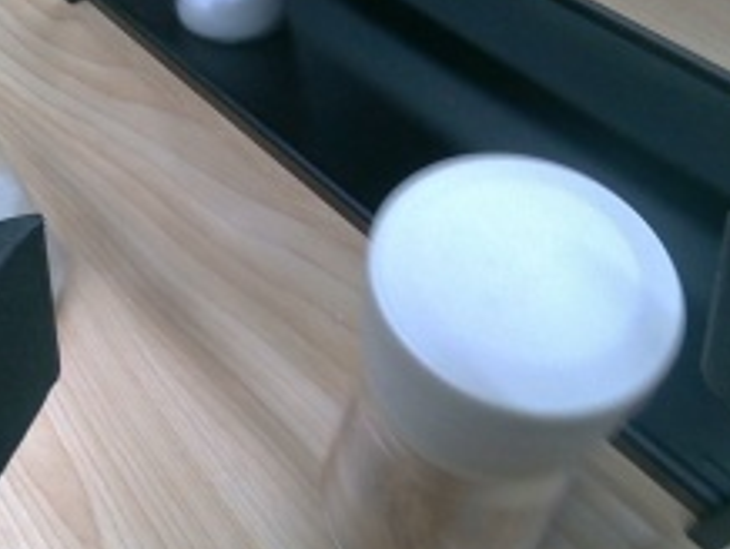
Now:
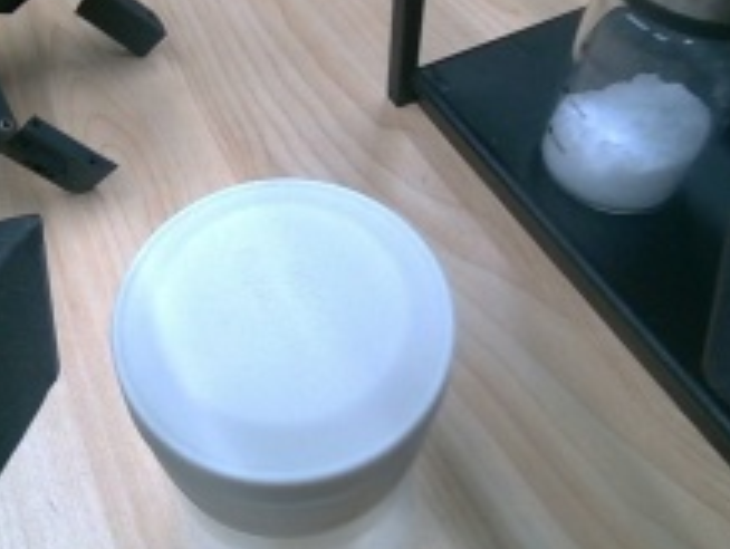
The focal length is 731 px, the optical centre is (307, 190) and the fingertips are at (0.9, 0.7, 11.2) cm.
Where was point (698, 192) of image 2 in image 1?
[297, 18]
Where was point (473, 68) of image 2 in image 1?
out of view
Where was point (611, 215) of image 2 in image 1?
[232, 45]
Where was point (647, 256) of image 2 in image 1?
[262, 70]
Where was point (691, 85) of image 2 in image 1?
out of view
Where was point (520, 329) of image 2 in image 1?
[169, 140]
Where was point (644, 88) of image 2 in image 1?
out of view
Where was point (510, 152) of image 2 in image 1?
[152, 16]
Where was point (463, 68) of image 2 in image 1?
out of view
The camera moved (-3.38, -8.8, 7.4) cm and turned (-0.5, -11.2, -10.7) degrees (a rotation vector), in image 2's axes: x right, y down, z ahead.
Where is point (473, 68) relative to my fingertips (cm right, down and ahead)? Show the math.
Same point in image 1: out of view, so can't triangulate
Depth ≈ 36.2 cm
Right of the camera = (x - centre x) · depth / focal length = (473 - 307) · 36.2 / 731 = 8.2 cm
Down from the camera = (y - centre y) · depth / focal length = (68 - 190) · 36.2 / 731 = -6.0 cm
From the fingertips = (right, down, depth) - fingertips = (8.2, -6.0, 36.2) - (0.9, 0.7, 11.2) = (7.3, -6.7, 25.0) cm
Between the fingers? no
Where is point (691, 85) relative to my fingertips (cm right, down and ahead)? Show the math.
Same point in image 1: out of view, so can't triangulate
Depth ≈ 24.1 cm
Right of the camera = (x - centre x) · depth / focal length = (691 - 307) · 24.1 / 731 = 12.7 cm
Down from the camera = (y - centre y) · depth / focal length = (85 - 190) · 24.1 / 731 = -3.5 cm
From the fingertips = (right, down, depth) - fingertips = (12.7, -3.5, 24.1) - (0.9, 0.7, 11.2) = (11.8, -4.2, 12.9) cm
Between the fingers? no
